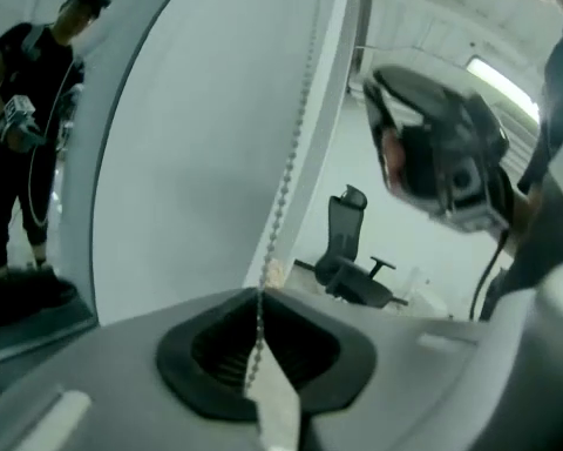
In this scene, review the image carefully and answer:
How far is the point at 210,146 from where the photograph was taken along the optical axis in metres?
0.167

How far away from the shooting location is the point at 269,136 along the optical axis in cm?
15.5

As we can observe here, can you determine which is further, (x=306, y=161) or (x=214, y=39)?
(x=306, y=161)

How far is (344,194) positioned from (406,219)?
1462 mm

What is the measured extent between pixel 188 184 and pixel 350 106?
266.7 cm

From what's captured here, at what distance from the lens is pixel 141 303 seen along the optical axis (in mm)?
231

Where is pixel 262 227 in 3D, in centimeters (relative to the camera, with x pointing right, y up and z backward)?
(-1.8, -0.2, -17.0)

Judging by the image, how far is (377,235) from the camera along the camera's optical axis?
228.6 centimetres

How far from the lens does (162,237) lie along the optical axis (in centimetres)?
19.8

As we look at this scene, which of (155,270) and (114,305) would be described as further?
(114,305)

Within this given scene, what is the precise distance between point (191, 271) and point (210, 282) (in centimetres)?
2.8

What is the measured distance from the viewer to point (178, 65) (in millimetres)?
157

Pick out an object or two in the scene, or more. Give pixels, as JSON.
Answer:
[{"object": "chain", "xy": [287, 173]}]

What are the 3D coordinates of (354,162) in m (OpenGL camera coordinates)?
(0.980, 0.797, -2.183)

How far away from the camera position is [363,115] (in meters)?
2.056

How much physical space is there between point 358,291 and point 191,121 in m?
1.309

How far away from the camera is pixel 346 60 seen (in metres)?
0.771

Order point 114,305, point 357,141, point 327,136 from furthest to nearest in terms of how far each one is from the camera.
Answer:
point 357,141 → point 327,136 → point 114,305
